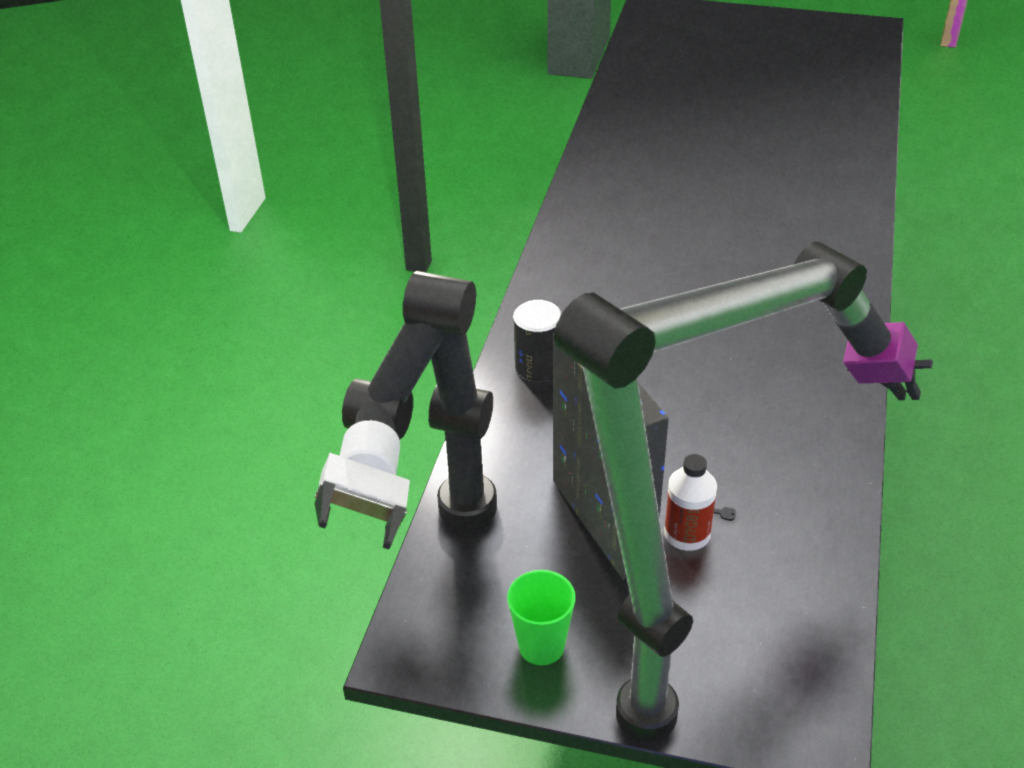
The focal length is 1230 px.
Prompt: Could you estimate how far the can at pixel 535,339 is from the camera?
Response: About 186 cm

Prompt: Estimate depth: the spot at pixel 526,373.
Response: About 192 cm

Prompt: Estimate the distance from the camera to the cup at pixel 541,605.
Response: About 155 cm

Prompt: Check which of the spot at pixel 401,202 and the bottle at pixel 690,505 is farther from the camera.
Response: The spot at pixel 401,202

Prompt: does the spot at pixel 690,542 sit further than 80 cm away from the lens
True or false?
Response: True

